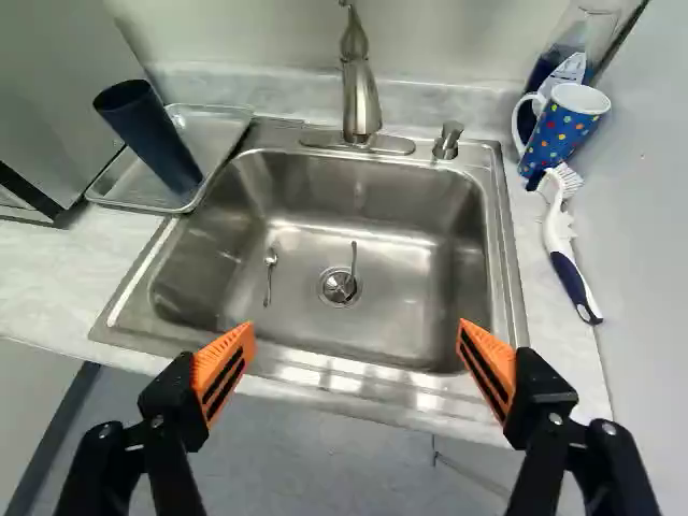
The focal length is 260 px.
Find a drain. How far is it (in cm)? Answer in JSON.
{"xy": [340, 289], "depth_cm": 64.1}
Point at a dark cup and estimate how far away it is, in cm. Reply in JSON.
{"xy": [130, 106], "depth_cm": 36.0}
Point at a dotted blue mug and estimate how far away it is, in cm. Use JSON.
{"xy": [572, 113], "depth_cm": 37.9}
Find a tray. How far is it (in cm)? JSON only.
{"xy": [211, 129], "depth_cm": 61.3}
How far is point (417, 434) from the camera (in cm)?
103.7
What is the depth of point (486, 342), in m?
0.15
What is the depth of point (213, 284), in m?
0.55
